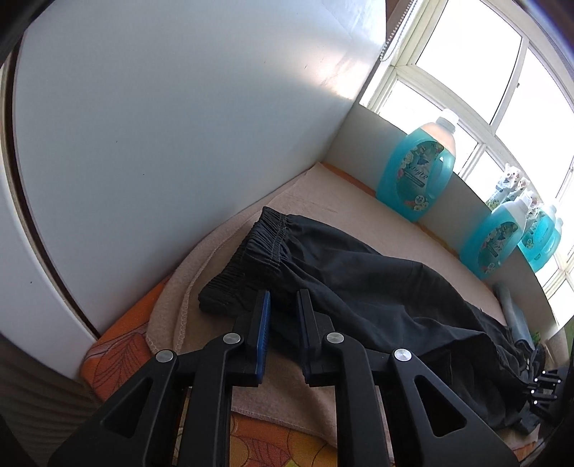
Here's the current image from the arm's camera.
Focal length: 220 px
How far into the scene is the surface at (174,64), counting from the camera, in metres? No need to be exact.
The surface at (174,64) lies at roughly 0.06 metres from the camera.
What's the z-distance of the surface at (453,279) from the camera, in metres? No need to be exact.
The surface at (453,279) appears at a camera distance of 0.37 metres.
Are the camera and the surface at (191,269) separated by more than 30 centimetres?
no
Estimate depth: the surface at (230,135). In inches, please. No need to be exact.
In camera coordinates, the surface at (230,135) has a depth of 5 inches.
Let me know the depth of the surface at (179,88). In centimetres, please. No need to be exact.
Measured from the camera, the surface at (179,88) is 7 centimetres away.
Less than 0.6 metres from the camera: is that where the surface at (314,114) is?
yes
